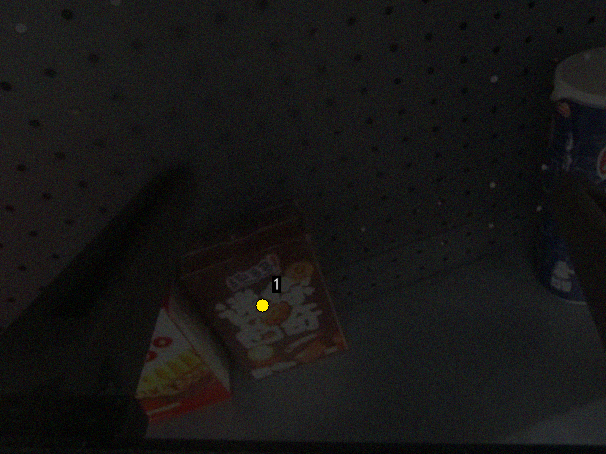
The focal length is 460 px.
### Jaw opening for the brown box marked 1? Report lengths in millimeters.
approximately 92 millimeters

